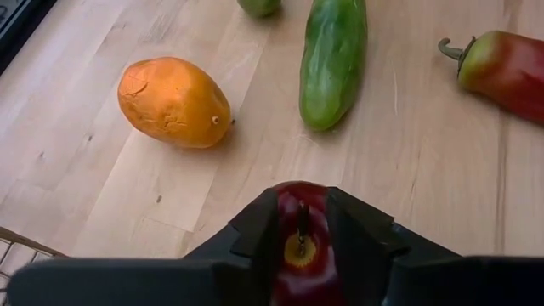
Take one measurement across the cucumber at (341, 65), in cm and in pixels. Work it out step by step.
Actual size ≈ 4.5 cm
Opposite edges: (302, 61), (364, 68)
Apparent size = sqrt((364 - 302)^2 + (68 - 61)^2) = 62 px
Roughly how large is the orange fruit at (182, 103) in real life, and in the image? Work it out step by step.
Actual size ≈ 8.0 cm
Opposite edges: (121, 79), (230, 123)
Apparent size = sqrt((230 - 121)^2 + (123 - 79)^2) = 118 px
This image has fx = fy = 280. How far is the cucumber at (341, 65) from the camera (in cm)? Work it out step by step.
Depth = focal length * actual size / apparent size = 280 * 4.5 / 62 = 20.3 cm
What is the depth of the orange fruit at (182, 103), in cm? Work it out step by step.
Depth = focal length * actual size / apparent size = 280 * 8.0 / 118 = 19.0 cm
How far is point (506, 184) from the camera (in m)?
0.171
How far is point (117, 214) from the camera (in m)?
0.214
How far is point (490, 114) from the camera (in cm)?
18.9
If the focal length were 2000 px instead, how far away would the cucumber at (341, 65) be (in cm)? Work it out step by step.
Depth = focal length * actual size / apparent size = 2000 * 4.5 / 62 = 145.2 cm
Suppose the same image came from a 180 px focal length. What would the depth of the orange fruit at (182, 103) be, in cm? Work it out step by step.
Depth = focal length * actual size / apparent size = 180 * 8.0 / 118 = 12.2 cm
